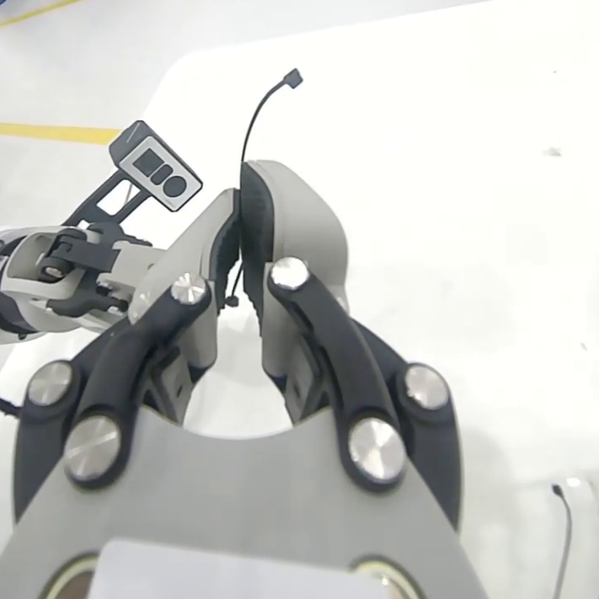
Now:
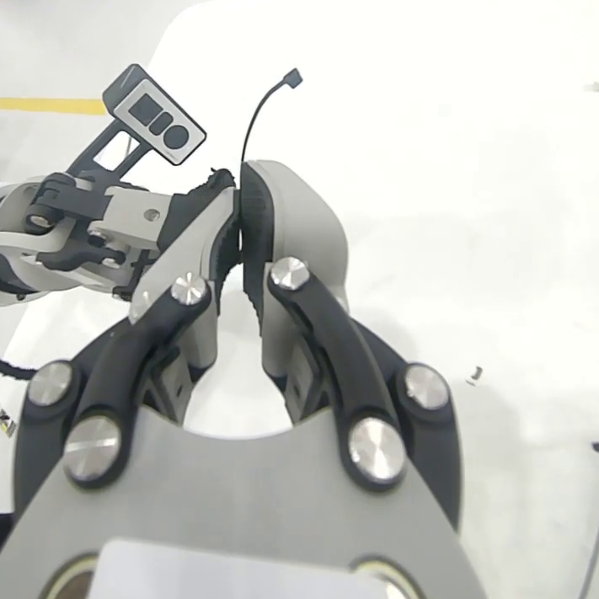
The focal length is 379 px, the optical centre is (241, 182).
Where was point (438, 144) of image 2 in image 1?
[415, 196]
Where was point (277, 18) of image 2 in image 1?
[270, 68]
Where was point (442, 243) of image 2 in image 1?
[418, 289]
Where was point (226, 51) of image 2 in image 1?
[221, 97]
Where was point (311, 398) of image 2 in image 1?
on the gripper
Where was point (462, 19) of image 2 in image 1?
[436, 82]
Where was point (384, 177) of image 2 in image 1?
[366, 225]
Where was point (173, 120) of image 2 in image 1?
[173, 172]
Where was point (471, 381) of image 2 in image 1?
hidden
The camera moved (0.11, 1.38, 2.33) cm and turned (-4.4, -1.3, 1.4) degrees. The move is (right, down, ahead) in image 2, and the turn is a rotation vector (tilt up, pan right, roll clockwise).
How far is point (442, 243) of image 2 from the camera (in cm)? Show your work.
In image 1: (418, 289)
Lens distortion: small
With the camera's turn undone = (418, 289) rotated by (4.4, 1.3, -1.4) degrees = (427, 255)
Disparity in x = 427 - 442 = -15 px
Pixels from centre = 427 - 241 = 186 px
Depth = (focal length * move right - pixels from centre * move ahead) / disparity = (379 * 0.11 - 186 * 2.33) / (-15) = (41.69 - 433.38) / (-15) = -391.69 / (-15) = 26.1 cm
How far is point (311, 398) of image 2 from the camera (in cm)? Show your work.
In image 1: it moves with the camera, so can't triangulate
Depth by eye ~ 7.6 cm
